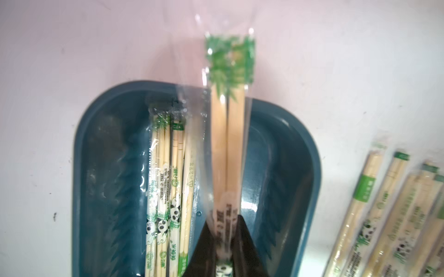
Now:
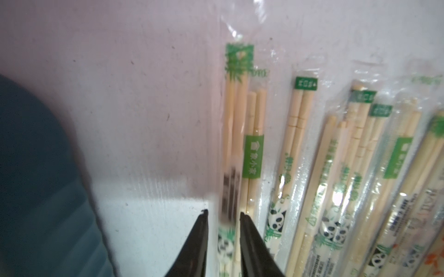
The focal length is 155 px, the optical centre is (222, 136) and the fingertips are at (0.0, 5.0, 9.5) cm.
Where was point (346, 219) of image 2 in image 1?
[411, 242]
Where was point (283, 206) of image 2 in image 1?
[375, 223]
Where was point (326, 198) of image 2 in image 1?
[404, 224]
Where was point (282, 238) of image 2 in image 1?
[369, 246]
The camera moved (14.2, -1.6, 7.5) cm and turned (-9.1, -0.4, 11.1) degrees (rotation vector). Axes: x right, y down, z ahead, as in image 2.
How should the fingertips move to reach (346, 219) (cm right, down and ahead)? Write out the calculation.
Same point in image 1: (411, 242)
Lens distortion: small
Without the rotation = (411, 242) rotated by (9.1, 0.4, -11.1) degrees = (414, 175)
Parallax in x = 414 - 346 = 68 px
Pixels from centre = 414 - 222 = 192 px
Depth = (focal length × move right - pixels from centre × move ahead) / parallax = (155 × 14.2 - 192 × 7.5) / 68 = (2201 - 1440) / 68 = 761 / 68 = 11.2 cm
Right of the camera ≈ 9.0 cm
Down from the camera ≈ 5.7 cm
Offset = (right, down, depth) - fingertips = (9.0, 5.7, 11.2) - (0.0, 5.0, 9.5) = (9.0, 0.7, 1.7) cm
Would closing now pinch that exact spot? no
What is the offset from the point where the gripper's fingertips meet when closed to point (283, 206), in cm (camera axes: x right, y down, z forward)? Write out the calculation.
Same point in image 1: (375, 223)
Lens distortion: small
Without the rotation = (375, 223) rotated by (9.1, 0.4, -11.1) degrees = (379, 165)
Parallax in x = 379 - 283 = 96 px
Pixels from centre = 379 - 222 = 157 px
Depth = (focal length × move right - pixels from centre × move ahead) / parallax = (155 × 14.2 - 157 × 7.5) / 96 = (2201 - 1177.5) / 96 = 1023.5 / 96 = 10.7 cm
Right of the camera ≈ 4.2 cm
Down from the camera ≈ 4.5 cm
Offset = (right, down, depth) - fingertips = (4.2, 4.5, 10.7) - (0.0, 5.0, 9.5) = (4.2, -0.5, 1.2) cm
Would closing now pinch that exact spot? maybe
